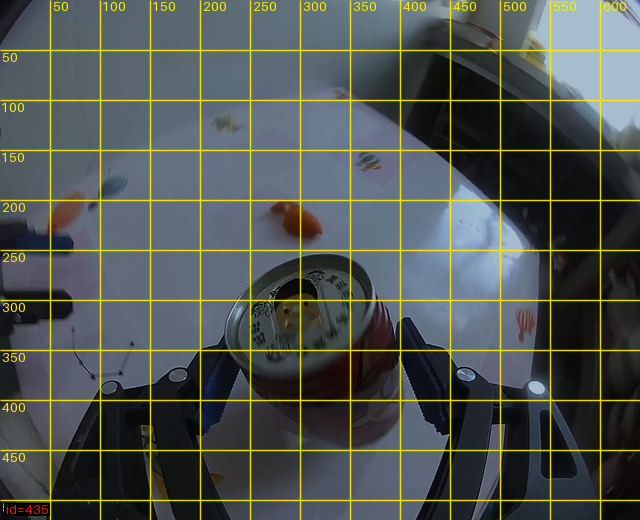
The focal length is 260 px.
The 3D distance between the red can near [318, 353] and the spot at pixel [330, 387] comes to 0.013 meters.
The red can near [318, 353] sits 0.076 meters from the camera.
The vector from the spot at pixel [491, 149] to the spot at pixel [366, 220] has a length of 1.277 meters.
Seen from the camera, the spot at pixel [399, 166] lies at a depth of 0.285 meters.
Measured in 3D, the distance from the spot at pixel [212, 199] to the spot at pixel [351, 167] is 0.144 meters.
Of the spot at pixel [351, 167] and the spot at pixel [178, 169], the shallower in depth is the spot at pixel [178, 169].
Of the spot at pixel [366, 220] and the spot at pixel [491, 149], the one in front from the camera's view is the spot at pixel [366, 220].
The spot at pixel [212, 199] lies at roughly 0.195 meters from the camera.
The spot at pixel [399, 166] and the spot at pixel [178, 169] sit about 0.242 meters from each other.
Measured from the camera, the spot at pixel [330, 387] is 0.076 meters away.
